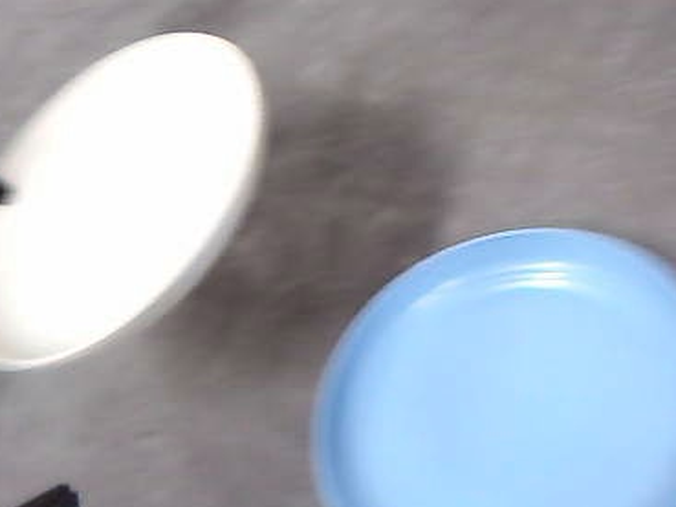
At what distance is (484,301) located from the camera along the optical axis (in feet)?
1.450

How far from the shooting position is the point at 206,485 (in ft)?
1.495

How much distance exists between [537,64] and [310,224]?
0.176 meters

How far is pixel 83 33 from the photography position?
0.755 metres

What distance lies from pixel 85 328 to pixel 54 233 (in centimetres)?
7.1

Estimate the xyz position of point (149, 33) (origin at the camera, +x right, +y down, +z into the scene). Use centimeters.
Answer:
(-15.6, -18.2, 71.5)

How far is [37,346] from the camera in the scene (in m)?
0.410

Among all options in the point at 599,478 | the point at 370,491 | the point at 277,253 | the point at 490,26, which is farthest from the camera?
the point at 490,26

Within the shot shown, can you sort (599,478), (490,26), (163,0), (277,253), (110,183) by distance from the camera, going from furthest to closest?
(163,0) → (490,26) → (277,253) → (110,183) → (599,478)

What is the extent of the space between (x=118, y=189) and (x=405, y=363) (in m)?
0.180

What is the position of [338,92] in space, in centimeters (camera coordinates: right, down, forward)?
(0.0, -11.2, 58.7)

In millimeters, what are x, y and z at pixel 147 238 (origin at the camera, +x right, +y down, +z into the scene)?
(-97, -7, 431)

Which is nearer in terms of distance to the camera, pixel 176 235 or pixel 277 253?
pixel 176 235

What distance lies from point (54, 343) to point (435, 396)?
19.1 cm

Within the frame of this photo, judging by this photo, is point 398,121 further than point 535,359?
Yes

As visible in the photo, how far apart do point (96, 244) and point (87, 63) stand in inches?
13.23

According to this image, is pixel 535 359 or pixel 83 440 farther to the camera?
pixel 83 440

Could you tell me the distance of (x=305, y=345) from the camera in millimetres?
480

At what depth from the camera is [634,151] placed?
465 mm

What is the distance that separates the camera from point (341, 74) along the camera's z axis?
1.954ft

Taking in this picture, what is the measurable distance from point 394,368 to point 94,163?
0.651ft

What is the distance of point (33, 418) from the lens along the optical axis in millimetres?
533

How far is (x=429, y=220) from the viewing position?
19.48 inches
